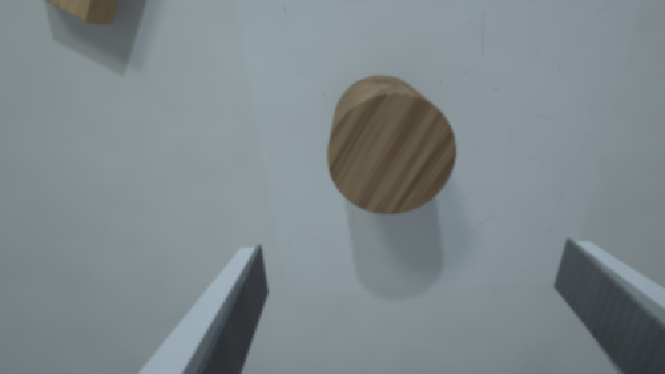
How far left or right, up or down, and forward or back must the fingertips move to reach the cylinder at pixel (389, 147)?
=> 0 cm left, 1 cm up, 7 cm forward
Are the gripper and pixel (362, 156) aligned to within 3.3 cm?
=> yes
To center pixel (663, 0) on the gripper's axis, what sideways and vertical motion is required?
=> 16 cm right, 8 cm up
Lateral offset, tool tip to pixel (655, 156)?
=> 19 cm right
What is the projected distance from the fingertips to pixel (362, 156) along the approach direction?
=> approximately 7 cm
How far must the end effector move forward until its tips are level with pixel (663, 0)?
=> approximately 14 cm
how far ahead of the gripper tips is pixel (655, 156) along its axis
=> approximately 14 cm
